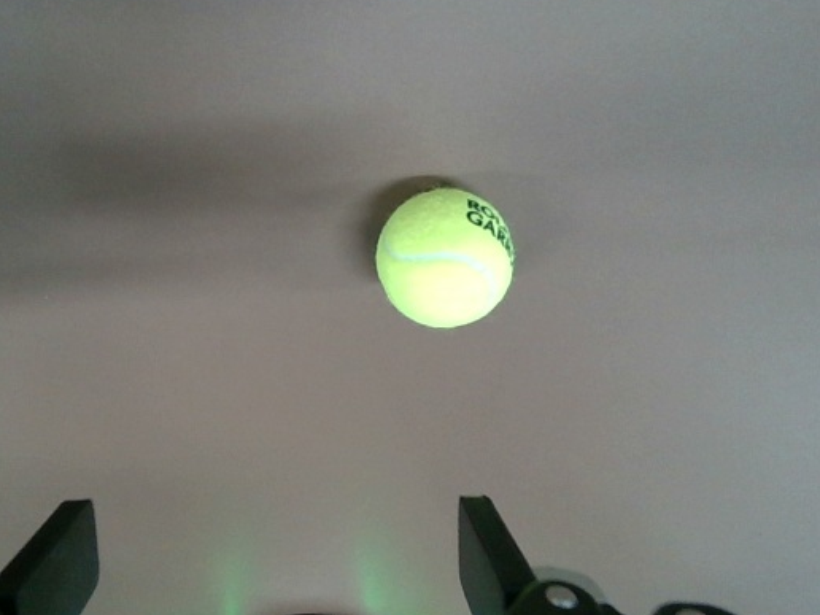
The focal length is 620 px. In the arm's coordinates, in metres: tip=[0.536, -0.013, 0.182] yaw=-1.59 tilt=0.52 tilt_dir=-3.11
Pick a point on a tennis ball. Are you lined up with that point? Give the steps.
Tennis ball: at (447, 253)
Going straight down, the gripper lands at: (281, 186)
Gap right in the image ≈ 0.074 m
Gap up in the image ≈ -0.008 m
Image right, in the arm's axes = (cos(yaw), sin(yaw)) = (cos(-1.59), sin(-1.59)) = (-0.019, -1.000)
Image up, in the arm's axes = (-sin(yaw), cos(yaw)) = (1.000, -0.019)
Move = gap right × image right + gap up × image up = 0.074 × (-0.019, -1.000) + (-0.008) × (1.000, -0.019) = (-0.009, -0.074) m
Goal = tip + move = (0.536, -0.013) + (-0.009, -0.074) = (0.527, -0.087) m
Length of the move = √((-0.009)² + (-0.074)²) = 0.075 m
Lined up (within 0.02 m)? 0.075 ≥ 0.02, so no
